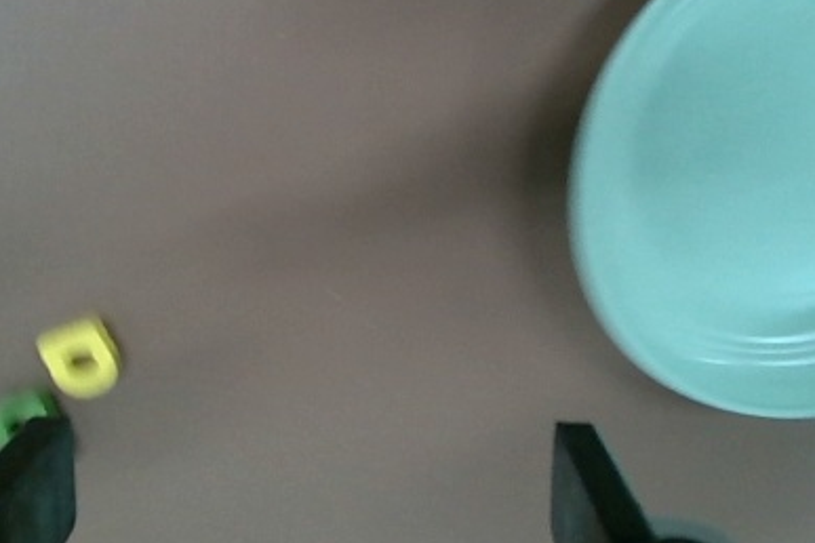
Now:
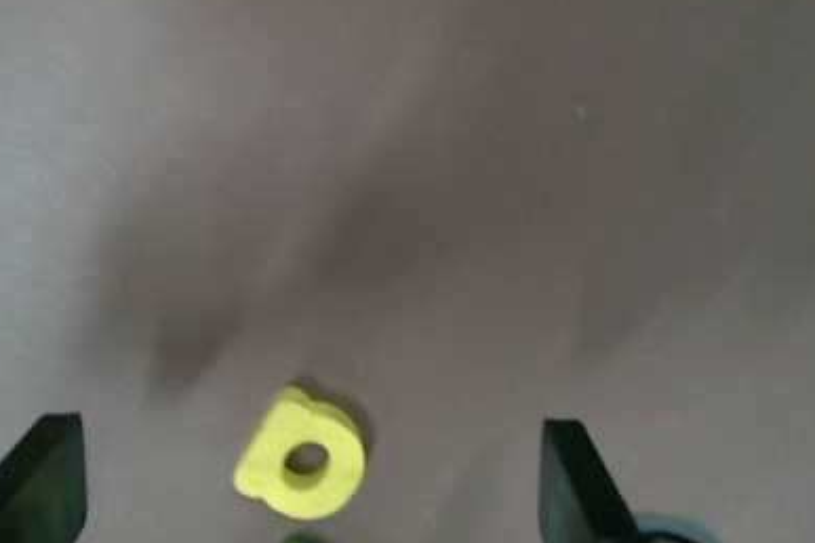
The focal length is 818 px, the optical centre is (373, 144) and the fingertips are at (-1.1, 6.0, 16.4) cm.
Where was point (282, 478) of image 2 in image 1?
[66, 368]
